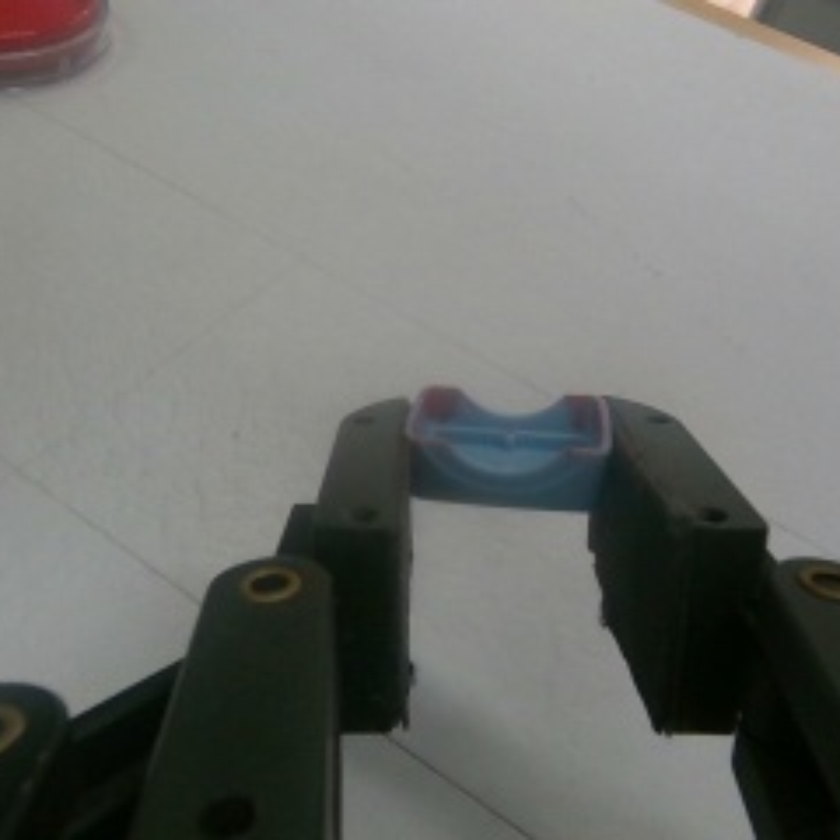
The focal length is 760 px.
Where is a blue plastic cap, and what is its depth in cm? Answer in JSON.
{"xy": [491, 460], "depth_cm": 8.4}
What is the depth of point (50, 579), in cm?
13.7
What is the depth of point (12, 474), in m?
0.149
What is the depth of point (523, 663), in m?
0.144
